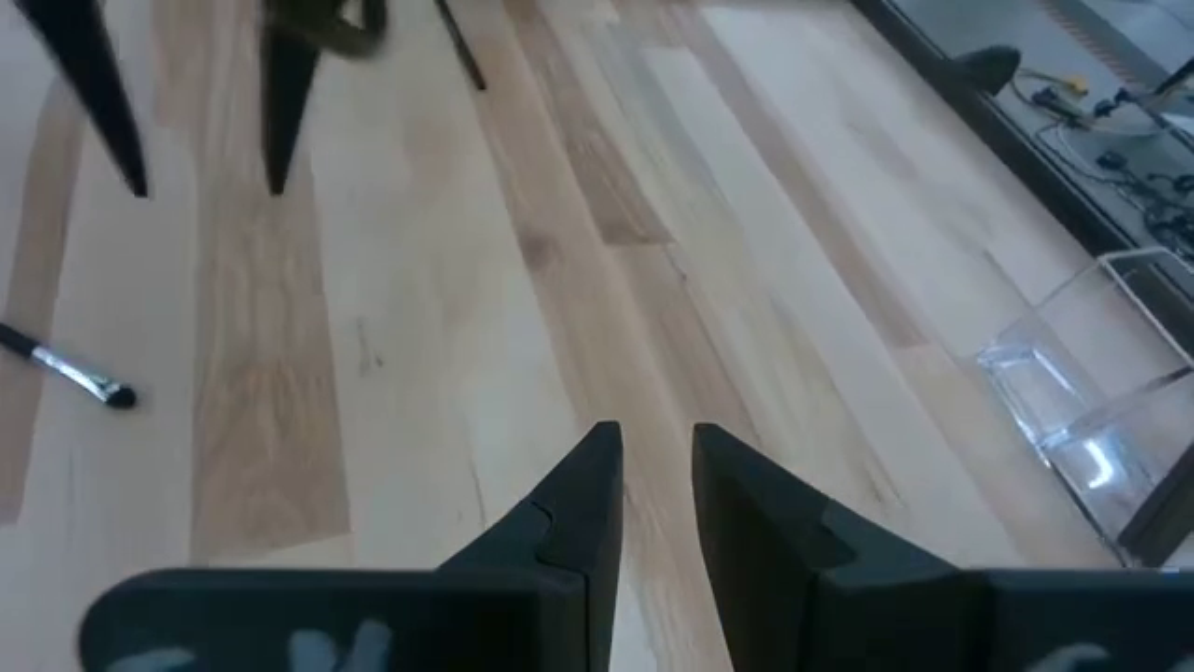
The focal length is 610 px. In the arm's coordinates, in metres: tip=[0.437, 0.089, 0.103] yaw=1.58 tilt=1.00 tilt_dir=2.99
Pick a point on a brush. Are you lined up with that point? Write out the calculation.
Brush: pixel (66, 366)
Spot straight below the gripper: (541, 592)
Error right in the picture ~ -0.166 m
Error up in the picture ~ 0.061 m
Picture right, in the arm's axes = (cos(yaw), sin(yaw)) = (cos(1.58), sin(1.58)) = (-0.009, 1.000)
Picture up, in the arm's axes = (-sin(yaw), cos(yaw)) = (-1.000, -0.009)
Move = error right * picture right + error up * picture up = -0.166 * (-0.009, 1.000) + 0.061 * (-1.000, -0.009) = (-0.060, -0.167) m
New position = tip + move = (0.437, 0.089) + (-0.060, -0.167) = (0.377, -0.078) m
Distance to move = sqrt((-0.060)**2 + (-0.167)**2) = 0.177 m
Lined up (within 0.02 m)? 0.177 >= 0.02, so no
